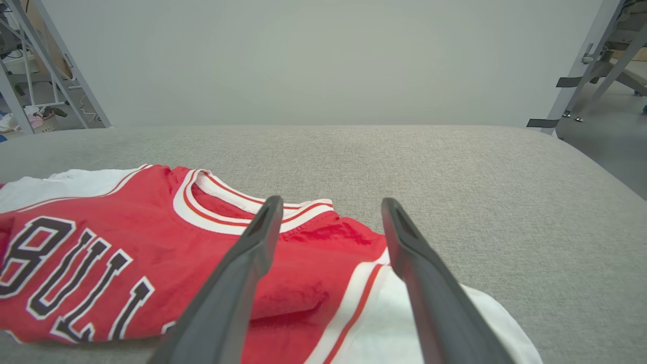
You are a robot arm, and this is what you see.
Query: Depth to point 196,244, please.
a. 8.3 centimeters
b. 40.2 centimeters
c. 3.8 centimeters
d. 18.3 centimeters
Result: d
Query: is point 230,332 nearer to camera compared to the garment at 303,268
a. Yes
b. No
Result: a
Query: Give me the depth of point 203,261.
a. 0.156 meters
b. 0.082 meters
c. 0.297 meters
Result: a
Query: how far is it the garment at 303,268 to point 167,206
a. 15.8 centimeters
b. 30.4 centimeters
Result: a
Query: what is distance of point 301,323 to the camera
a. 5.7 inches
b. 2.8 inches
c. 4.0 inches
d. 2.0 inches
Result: a
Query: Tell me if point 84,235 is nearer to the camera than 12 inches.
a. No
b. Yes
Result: b
